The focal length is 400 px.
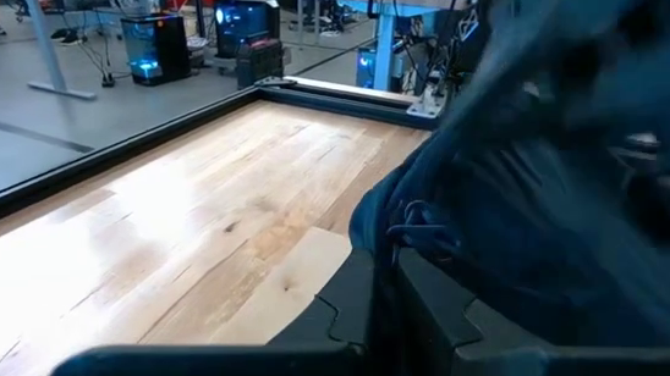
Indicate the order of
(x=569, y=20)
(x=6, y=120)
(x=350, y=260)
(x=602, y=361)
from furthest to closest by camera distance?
(x=6, y=120), (x=569, y=20), (x=350, y=260), (x=602, y=361)

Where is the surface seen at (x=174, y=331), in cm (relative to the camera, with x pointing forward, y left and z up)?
(28.6, 11.6, -10.4)

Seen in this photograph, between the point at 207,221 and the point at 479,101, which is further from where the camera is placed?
the point at 207,221

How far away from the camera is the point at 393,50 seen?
256.8 centimetres

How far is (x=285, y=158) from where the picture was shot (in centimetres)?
55.6

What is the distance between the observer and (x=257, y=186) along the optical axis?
481 mm

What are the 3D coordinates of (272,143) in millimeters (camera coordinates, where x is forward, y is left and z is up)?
(599, 94, 67)

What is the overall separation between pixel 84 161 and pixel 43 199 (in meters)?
0.067

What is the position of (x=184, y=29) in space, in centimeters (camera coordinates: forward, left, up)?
(398.7, 149.3, 156.8)

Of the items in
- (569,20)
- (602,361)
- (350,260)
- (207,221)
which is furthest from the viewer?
(207,221)

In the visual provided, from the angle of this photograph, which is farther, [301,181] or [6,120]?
[6,120]

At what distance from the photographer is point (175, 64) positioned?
3990 millimetres

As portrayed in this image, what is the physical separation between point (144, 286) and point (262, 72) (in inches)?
138.49

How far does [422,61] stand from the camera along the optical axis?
2.706 m

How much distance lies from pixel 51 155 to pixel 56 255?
102.71 inches

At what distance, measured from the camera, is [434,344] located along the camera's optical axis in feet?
0.215

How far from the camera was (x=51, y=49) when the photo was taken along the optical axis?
11.501ft

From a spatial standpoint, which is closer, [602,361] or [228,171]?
[602,361]

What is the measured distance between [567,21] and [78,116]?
3613 mm

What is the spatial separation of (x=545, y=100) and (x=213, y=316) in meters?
0.266

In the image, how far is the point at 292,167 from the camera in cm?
52.9

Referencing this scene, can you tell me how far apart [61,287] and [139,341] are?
98mm

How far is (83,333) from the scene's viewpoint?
0.923 feet
